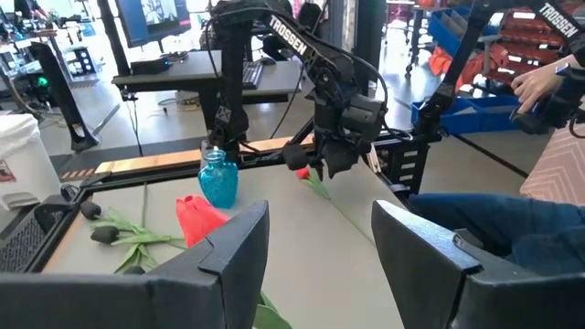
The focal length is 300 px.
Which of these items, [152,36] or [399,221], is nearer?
[399,221]

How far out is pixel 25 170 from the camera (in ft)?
6.382

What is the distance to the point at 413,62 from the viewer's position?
377.5cm

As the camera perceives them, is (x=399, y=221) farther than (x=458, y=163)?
No

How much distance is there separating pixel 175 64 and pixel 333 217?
1130mm

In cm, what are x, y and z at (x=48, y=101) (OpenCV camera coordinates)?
(-315.0, -84.0, 374.4)

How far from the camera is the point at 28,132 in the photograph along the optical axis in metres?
1.904

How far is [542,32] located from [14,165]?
15.442 feet

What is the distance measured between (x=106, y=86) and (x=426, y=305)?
18.603 ft

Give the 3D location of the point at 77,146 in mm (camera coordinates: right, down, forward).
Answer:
(-2124, -203, 2857)

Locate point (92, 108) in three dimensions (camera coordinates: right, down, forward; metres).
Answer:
(-2.633, -0.771, 3.817)

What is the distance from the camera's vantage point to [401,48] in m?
4.076

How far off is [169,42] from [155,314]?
1.755 metres

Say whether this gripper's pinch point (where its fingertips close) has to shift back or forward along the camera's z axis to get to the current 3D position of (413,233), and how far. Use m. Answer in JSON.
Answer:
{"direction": "back", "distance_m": 0.033}

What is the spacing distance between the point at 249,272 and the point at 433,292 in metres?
0.045

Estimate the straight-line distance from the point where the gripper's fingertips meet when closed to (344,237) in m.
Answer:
0.488

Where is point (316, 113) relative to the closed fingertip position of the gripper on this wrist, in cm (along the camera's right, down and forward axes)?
(3.2, -12.2, 46.1)

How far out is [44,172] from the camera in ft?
6.749

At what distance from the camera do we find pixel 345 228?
1.956 feet

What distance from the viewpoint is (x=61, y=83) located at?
2.705m

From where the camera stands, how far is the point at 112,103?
394.0cm

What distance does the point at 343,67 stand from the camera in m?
0.520

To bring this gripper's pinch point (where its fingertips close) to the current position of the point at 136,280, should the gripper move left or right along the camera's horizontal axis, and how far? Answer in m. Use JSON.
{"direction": "left", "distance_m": 0.029}

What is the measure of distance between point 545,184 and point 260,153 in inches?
79.46

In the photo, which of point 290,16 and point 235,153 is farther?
point 235,153

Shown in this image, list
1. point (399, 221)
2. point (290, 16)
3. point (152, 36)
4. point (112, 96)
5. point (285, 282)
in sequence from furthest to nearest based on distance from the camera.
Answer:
point (112, 96), point (152, 36), point (290, 16), point (285, 282), point (399, 221)

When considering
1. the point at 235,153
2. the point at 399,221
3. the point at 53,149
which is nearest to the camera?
the point at 399,221
